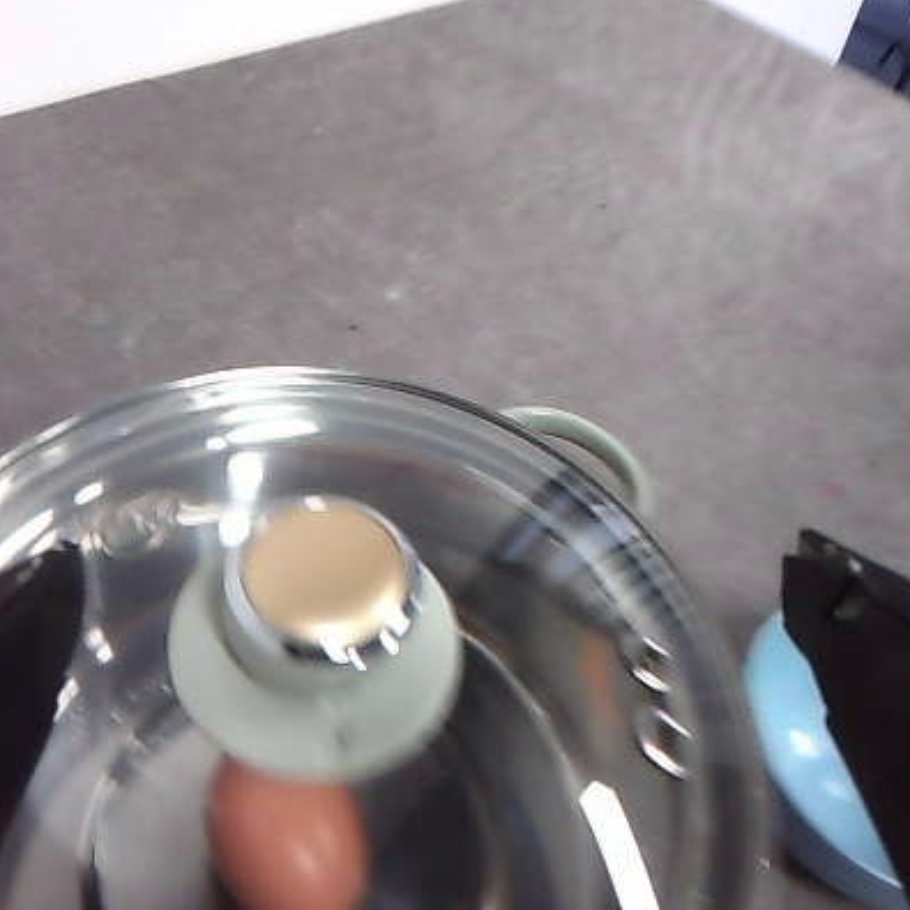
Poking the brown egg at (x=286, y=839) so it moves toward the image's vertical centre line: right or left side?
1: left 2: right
1

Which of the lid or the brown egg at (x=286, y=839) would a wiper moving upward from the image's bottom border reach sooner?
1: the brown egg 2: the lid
1

